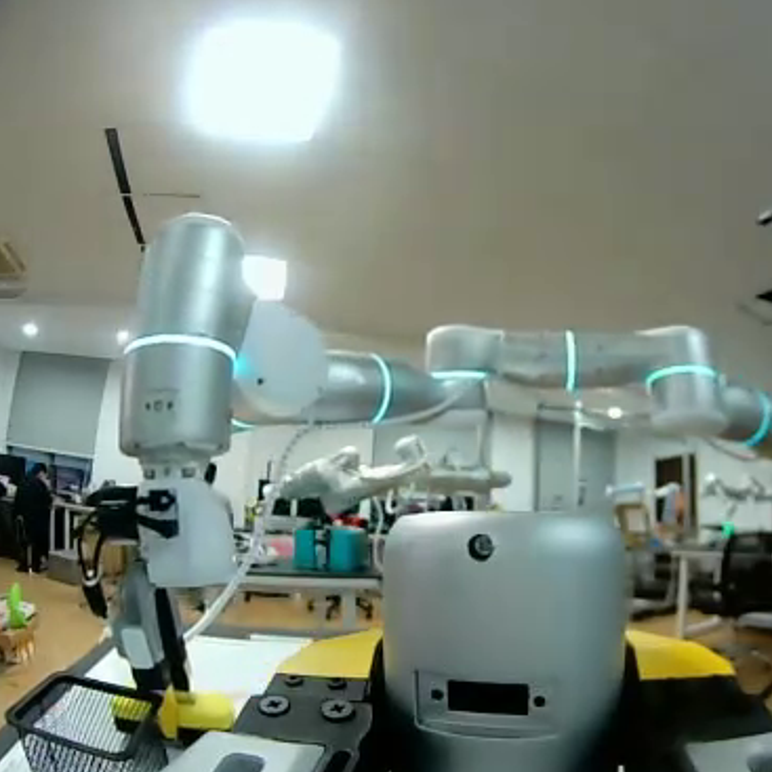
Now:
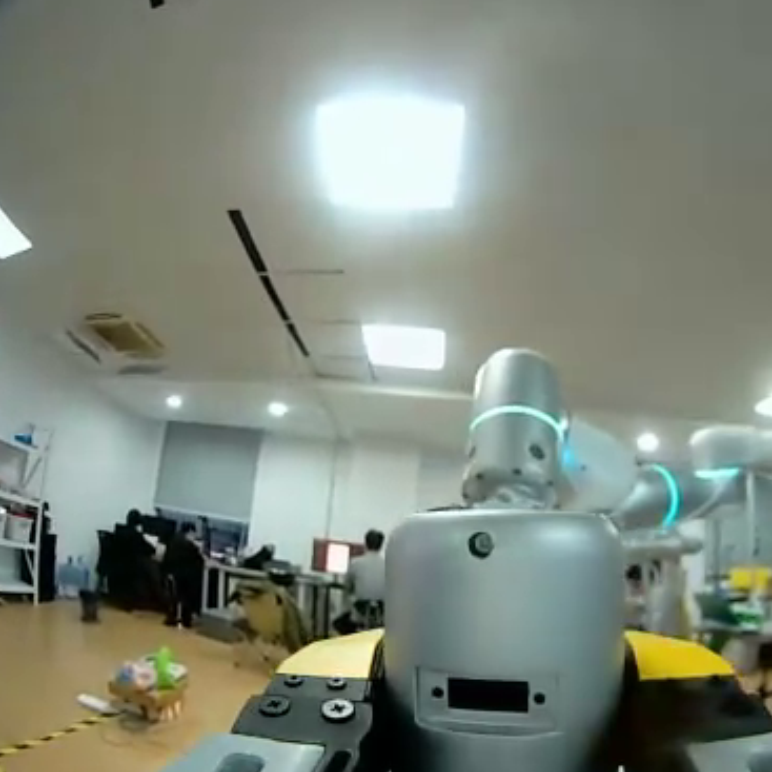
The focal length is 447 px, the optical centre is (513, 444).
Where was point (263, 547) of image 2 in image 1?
[105, 484]
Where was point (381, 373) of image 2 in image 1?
hidden
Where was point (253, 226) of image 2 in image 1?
[125, 146]
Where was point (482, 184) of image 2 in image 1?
[341, 121]
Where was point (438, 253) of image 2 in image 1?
[290, 184]
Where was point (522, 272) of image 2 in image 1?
[367, 209]
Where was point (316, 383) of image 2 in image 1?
hidden
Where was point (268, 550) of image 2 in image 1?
[108, 486]
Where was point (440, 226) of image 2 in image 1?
[296, 158]
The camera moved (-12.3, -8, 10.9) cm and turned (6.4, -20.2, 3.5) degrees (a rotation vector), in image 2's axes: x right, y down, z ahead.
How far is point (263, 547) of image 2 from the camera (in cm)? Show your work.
Match in image 1: (105, 484)
Lens distortion: too large to triangulate
Depth ~ 429.6 cm
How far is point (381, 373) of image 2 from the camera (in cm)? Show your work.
Match in image 1: hidden, so can't triangulate
Depth ~ 375.2 cm
